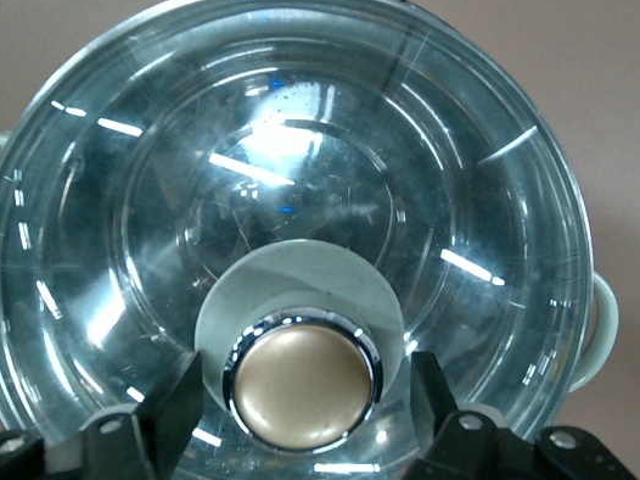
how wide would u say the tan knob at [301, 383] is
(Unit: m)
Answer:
around 0.039m
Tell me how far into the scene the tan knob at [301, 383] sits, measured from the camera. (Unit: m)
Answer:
around 0.130m
